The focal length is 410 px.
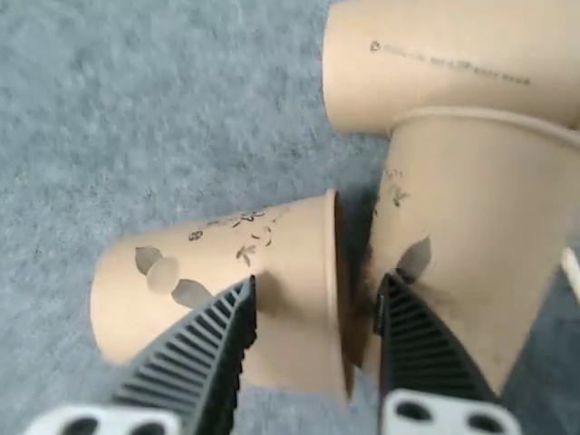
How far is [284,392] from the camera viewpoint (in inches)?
7.02

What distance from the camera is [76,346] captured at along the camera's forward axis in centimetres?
19.4

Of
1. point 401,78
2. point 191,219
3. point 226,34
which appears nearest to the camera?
point 401,78

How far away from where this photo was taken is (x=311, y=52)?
0.212 meters

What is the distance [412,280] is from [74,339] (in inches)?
6.30

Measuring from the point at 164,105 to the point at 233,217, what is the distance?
0.310 ft

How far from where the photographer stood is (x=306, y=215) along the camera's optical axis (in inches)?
5.49

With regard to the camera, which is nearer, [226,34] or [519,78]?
[519,78]

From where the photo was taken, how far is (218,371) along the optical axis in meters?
0.088

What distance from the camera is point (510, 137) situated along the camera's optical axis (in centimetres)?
12.0

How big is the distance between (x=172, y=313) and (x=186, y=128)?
0.108m

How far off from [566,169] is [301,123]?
0.383 ft

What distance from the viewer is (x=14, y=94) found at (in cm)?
22.9

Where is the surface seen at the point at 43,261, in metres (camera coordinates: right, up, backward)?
(-0.122, -0.022, -0.204)

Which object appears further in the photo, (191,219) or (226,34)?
(226,34)

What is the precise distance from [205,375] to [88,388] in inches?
5.36

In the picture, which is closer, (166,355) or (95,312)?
(166,355)

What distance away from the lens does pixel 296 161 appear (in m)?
0.200

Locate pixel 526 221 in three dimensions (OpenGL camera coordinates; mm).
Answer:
(70, -1, -121)

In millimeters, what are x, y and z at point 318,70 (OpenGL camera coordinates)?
(15, 75, -209)

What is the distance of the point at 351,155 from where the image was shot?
196mm

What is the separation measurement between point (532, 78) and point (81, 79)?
216 mm

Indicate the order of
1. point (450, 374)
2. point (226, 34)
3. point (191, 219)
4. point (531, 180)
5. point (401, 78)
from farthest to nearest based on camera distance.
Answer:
1. point (226, 34)
2. point (191, 219)
3. point (401, 78)
4. point (531, 180)
5. point (450, 374)
